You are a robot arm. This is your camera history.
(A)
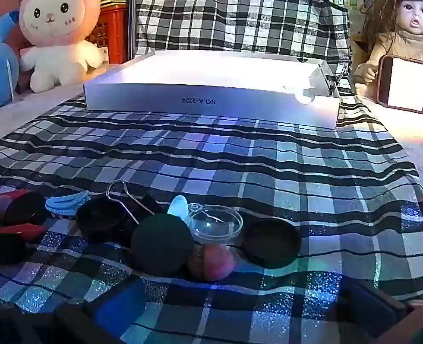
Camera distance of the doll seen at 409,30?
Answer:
roughly 41.4 centimetres
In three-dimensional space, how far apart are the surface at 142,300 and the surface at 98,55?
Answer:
roughly 57.5 centimetres
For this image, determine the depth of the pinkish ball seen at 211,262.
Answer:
roughly 15.4 centimetres
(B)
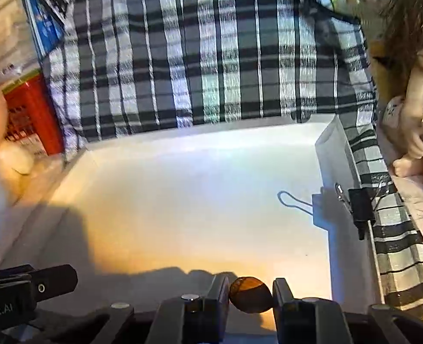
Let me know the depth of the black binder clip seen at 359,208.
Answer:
roughly 20.3 centimetres
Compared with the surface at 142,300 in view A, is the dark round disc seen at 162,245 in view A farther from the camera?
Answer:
yes
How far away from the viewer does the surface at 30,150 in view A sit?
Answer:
roughly 30.8 centimetres
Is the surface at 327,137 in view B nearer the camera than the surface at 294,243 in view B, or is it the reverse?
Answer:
the surface at 294,243 in view B
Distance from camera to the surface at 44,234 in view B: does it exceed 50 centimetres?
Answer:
no
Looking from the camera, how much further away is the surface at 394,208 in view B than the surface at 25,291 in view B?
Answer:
roughly 9.5 centimetres
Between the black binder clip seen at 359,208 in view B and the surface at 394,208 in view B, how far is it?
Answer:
roughly 5.3 centimetres
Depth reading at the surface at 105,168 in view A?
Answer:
roughly 25.4 centimetres
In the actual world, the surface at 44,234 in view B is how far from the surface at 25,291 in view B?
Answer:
roughly 18.2 centimetres
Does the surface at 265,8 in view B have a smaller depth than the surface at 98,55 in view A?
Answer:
yes
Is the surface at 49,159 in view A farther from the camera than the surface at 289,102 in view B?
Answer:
no
